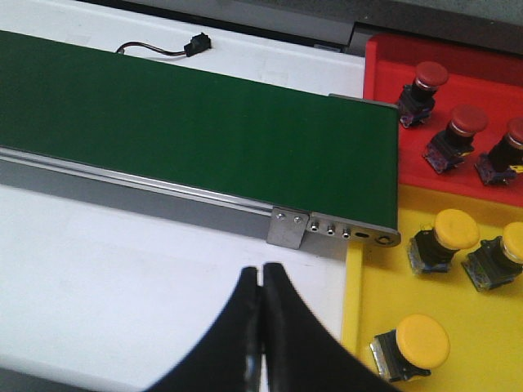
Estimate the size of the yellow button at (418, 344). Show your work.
Real span ≈ 3.6 cm
Edge pixels: (405, 358), (439, 324)
Apparent span = √((439 − 405)² + (358 − 324)²) = 48 px
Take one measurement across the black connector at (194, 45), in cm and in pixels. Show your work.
Real span ≈ 4.1 cm
Edge pixels: (184, 51), (209, 38)
Apparent span = √((209 − 184)² + (51 − 38)²) = 28 px
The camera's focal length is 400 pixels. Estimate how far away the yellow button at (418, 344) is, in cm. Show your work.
Distance = focal length × real span ÷ apparent span = 400 × 3.6 ÷ 48 = 30.0 cm
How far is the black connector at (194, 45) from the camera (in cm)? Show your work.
Distance = focal length × real span ÷ apparent span = 400 × 4.1 ÷ 28 = 58.6 cm
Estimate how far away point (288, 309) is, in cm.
8.7
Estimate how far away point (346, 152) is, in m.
0.392
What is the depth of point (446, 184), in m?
0.423
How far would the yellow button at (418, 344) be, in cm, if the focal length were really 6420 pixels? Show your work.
Distance = focal length × real span ÷ apparent span = 6420 × 3.6 ÷ 48 = 481.5 cm
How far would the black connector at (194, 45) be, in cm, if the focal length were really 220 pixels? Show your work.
Distance = focal length × real span ÷ apparent span = 220 × 4.1 ÷ 28 = 32.2 cm
